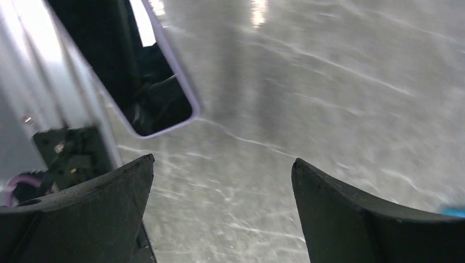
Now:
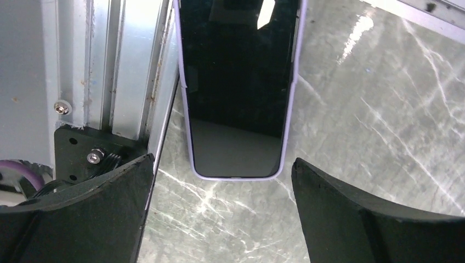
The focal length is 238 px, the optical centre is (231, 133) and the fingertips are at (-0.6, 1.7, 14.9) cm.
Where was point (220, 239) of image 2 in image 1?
[198, 193]
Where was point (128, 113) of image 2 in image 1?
[73, 108]
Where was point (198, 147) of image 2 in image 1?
[126, 113]
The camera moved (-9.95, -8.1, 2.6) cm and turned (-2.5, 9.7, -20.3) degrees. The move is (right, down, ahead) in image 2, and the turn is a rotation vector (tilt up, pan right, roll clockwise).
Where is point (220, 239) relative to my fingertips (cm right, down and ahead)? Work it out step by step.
Same point in image 1: (198, 193)
Lens distortion: small
Without the rotation = (198, 193) rotated by (2.5, -9.7, 20.3) degrees = (139, 162)
Shift in x = 139 - 220 = -81 px
Pixels from centre = 139 - 231 = -92 px
Depth = (focal length * move right - pixels from centre * move ahead) / shift = (238 * (-9.95) - (-92) * 2.6) / (-81) = (-2368.1 - (-239.2)) / (-81) = -2128.9 / (-81) = 26.3 cm
Right of the camera = (x - centre x) * depth / focal length = (220 - 231) * 26.3 / 238 = -1.2 cm
Down from the camera = (y - centre y) * depth / focal length = (239 - 133) * 26.3 / 238 = 11.7 cm
Offset = (right, down, depth) - fingertips = (-1.2, 11.7, 26.3) - (-0.6, 1.7, 14.9) = (-0.6, 10.0, 11.4) cm
Between the fingers? no
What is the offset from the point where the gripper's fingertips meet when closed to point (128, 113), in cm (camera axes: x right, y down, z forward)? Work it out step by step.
Same point in image 1: (73, 108)
Lens distortion: small
Without the rotation = (73, 108) rotated by (2.5, -9.7, 20.3) degrees = (30, 24)
Shift in x = 30 - 128 = -98 px
Pixels from centre = 30 - 231 = -201 px
Depth = (focal length * move right - pixels from centre * move ahead) / shift = (238 * (-9.95) - (-201) * 2.6) / (-98) = (-2368.1 - (-522.6)) / (-98) = -1845.5 / (-98) = 18.8 cm
Right of the camera = (x - centre x) * depth / focal length = (128 - 231) * 18.8 / 238 = -8.1 cm
Down from the camera = (y - centre y) * depth / focal length = (113 - 133) * 18.8 / 238 = -1.6 cm
Offset = (right, down, depth) - fingertips = (-8.1, -1.6, 18.8) - (-0.6, 1.7, 14.9) = (-7.5, -3.3, 3.9) cm
Between the fingers? no
